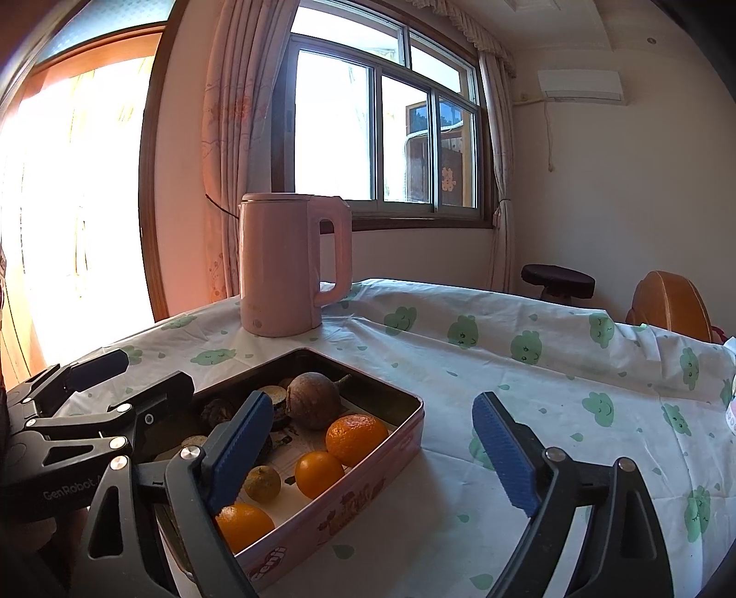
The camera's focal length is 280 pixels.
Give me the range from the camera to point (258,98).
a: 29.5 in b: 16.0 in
a
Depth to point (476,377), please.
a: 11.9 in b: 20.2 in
a
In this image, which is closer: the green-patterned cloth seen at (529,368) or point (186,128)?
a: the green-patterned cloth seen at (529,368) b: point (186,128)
a
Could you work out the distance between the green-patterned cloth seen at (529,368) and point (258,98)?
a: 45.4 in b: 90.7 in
a
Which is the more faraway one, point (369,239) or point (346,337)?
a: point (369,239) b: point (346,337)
a
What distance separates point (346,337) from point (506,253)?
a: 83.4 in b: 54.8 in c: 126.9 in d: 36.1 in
a
